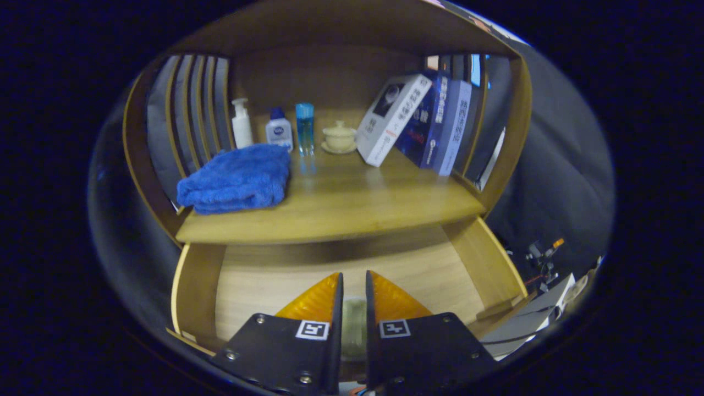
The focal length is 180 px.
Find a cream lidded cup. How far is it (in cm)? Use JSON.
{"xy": [339, 137], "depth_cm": 36.6}
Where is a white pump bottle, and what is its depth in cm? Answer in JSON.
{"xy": [240, 124], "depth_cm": 31.0}
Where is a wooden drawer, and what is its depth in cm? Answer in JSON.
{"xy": [258, 286], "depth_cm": 25.1}
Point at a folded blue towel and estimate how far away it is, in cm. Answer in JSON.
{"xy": [236, 179], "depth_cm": 20.1}
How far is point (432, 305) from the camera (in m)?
0.243
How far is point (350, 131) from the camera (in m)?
0.378
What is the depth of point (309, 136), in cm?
37.8
